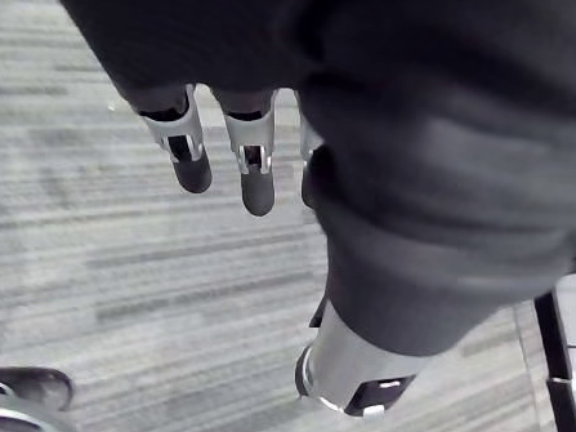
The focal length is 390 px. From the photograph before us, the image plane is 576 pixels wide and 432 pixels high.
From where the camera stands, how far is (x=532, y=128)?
0.160 ft

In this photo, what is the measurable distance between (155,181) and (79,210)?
10.8cm

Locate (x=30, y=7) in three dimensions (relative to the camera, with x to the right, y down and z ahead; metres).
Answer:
(-0.350, -0.281, 0.580)

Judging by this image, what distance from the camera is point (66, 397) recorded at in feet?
1.572

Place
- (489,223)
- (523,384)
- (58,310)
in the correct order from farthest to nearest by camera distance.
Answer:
(523,384) > (58,310) > (489,223)

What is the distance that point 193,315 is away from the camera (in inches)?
22.13

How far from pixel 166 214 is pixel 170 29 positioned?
53.0 centimetres

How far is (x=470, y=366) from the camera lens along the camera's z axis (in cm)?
75.1

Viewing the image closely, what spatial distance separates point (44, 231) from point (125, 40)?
0.525 meters

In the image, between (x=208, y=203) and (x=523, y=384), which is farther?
(x=523, y=384)

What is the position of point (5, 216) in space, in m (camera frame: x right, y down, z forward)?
(-0.352, 0.002, 0.505)

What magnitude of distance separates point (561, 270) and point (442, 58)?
0.182ft

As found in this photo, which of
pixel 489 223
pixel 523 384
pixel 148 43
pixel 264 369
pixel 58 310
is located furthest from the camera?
pixel 523 384

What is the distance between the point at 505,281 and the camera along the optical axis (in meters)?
0.065

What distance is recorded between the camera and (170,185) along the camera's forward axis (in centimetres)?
59.5

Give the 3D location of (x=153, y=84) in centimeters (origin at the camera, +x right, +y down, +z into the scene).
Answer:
(-3.1, -3.0, 9.7)

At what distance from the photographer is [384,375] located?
93 mm

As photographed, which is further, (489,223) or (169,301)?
(169,301)

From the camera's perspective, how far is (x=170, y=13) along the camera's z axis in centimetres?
7.0

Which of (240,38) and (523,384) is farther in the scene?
(523,384)

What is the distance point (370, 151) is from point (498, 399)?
91.1 centimetres

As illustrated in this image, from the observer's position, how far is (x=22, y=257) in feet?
1.642

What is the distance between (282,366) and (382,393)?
517 millimetres
